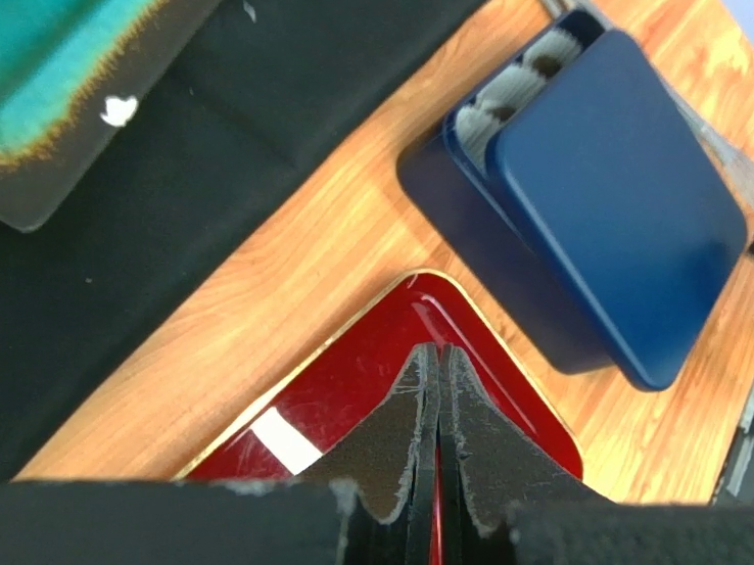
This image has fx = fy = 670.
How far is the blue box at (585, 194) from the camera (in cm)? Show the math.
Actual size: about 20.2 cm
Opposite edges: (488, 79), (700, 330)
Size in pixels = sqrt((700 - 488)^2 + (330 - 79)^2) = 329 px
Depth = focal length * actual size / size in pixels = 670 * 20.2 / 329 = 41.1 cm
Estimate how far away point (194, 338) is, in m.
0.308
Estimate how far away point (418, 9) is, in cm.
42.6
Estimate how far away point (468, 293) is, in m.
0.383
